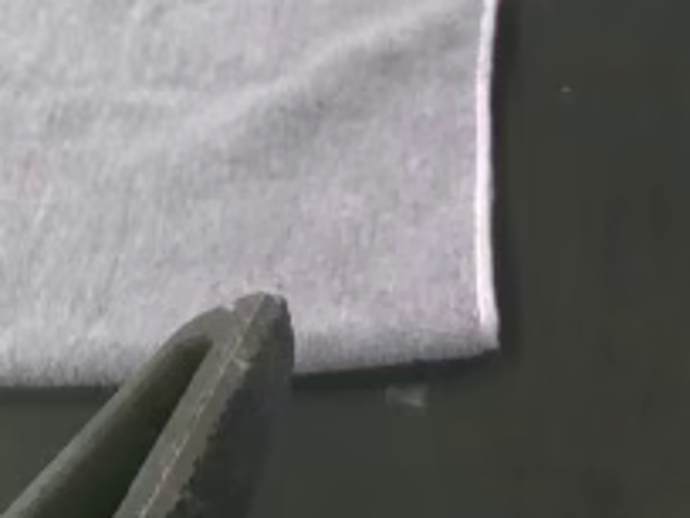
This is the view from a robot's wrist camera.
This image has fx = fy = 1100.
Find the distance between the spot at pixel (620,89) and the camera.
50.9 cm
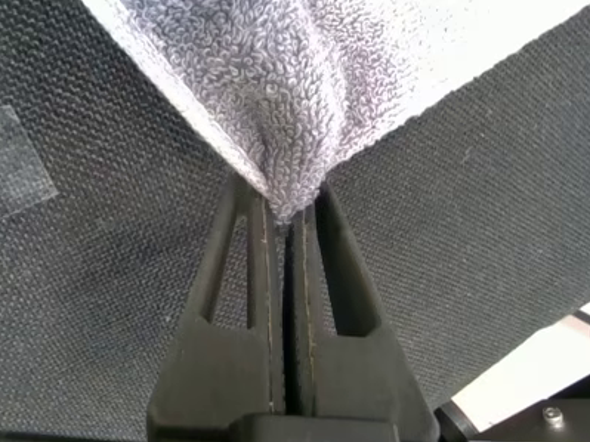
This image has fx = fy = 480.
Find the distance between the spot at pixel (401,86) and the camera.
14.6 cm
